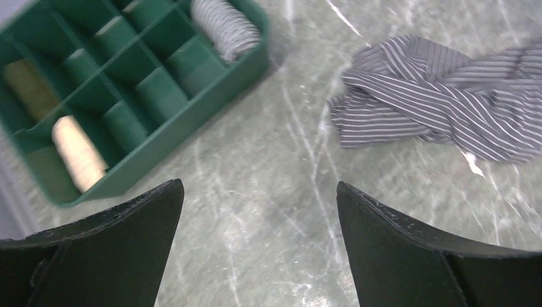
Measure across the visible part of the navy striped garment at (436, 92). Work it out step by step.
Real span ≈ 12.4 cm
Opposite edges: (434, 141), (439, 45)
Span in pixels = √((439 - 434)² + (141 - 45)²) = 96 px
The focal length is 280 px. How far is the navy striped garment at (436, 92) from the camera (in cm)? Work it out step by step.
Distance = focal length · real span / span in pixels = 280 · 12.4 / 96 = 36.2 cm
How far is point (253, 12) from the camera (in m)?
0.31
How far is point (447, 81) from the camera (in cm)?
34.0
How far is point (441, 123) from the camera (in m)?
0.33
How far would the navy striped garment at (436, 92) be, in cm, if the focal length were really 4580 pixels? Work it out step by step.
Distance = focal length · real span / span in pixels = 4580 · 12.4 / 96 = 591.6 cm
